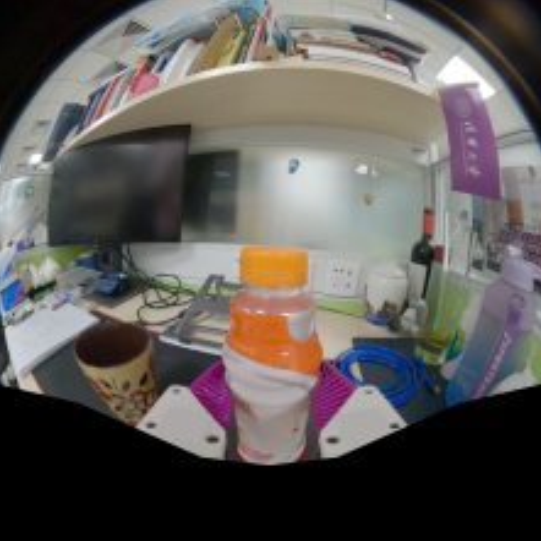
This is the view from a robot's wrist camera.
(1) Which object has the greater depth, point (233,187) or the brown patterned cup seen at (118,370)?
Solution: Point (233,187).
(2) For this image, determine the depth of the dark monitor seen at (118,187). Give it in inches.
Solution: It's about 16.9 in away.
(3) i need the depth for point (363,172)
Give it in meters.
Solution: I'd estimate 0.454 m.
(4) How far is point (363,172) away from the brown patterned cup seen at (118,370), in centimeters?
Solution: Around 58.0 cm, point to point.
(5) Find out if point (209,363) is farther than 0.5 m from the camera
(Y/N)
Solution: N
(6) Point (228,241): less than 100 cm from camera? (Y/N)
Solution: Y
